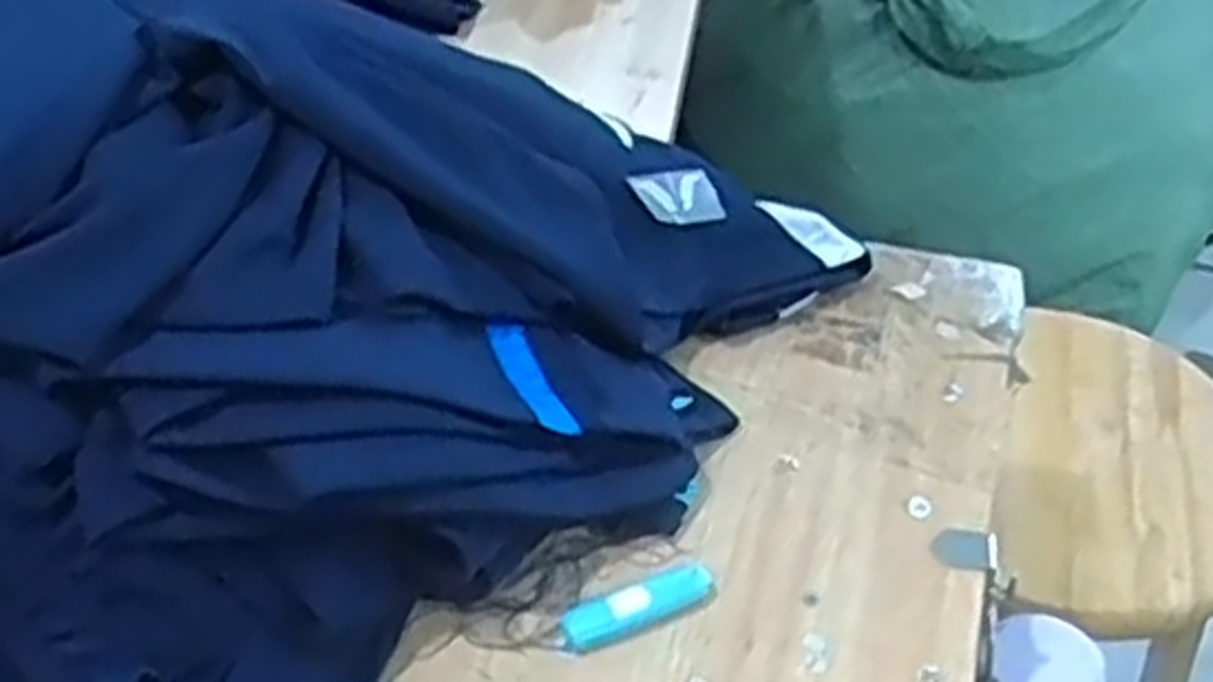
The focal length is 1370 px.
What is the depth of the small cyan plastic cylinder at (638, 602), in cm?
61.1
